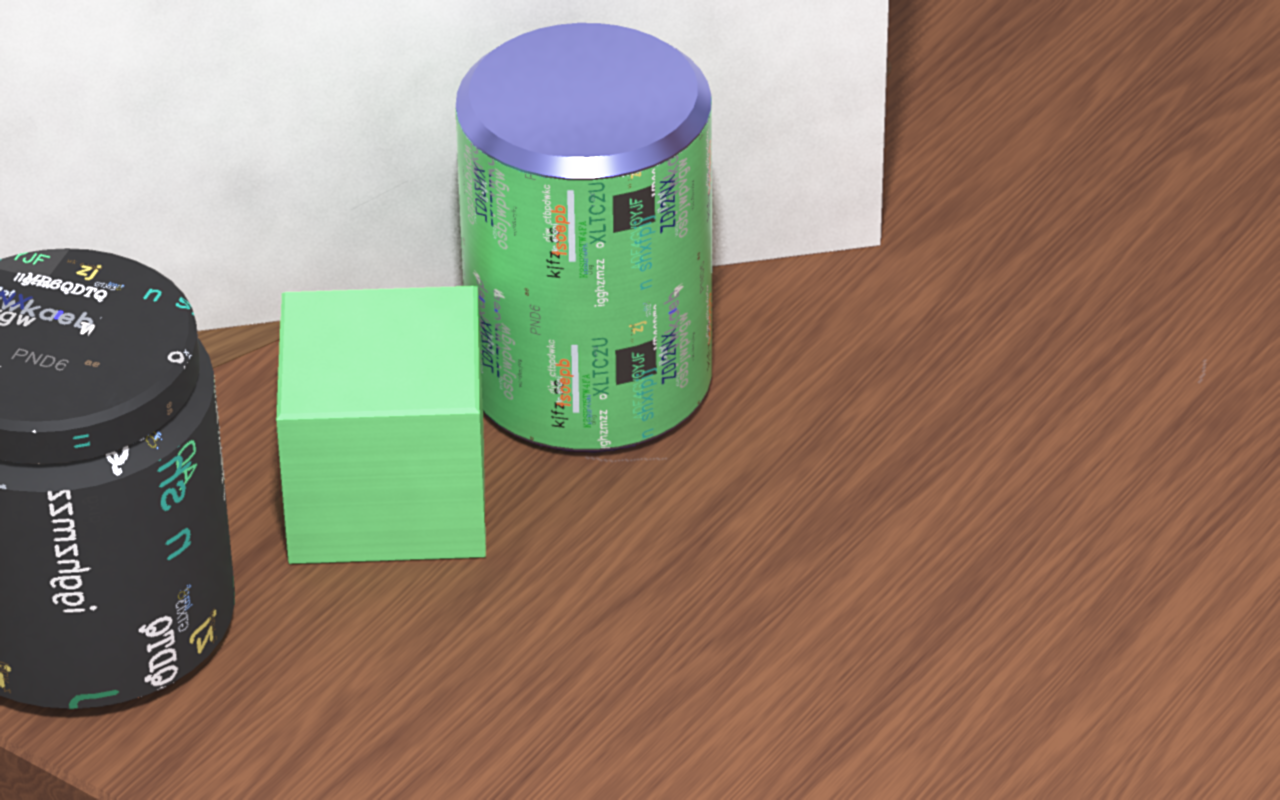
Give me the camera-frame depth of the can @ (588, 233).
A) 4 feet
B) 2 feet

A

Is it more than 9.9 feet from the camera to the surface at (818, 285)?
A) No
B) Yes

A

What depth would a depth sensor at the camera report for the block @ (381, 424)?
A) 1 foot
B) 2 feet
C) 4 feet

C

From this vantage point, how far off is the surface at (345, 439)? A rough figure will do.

4 feet.

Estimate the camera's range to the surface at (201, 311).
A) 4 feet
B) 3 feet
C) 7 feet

A

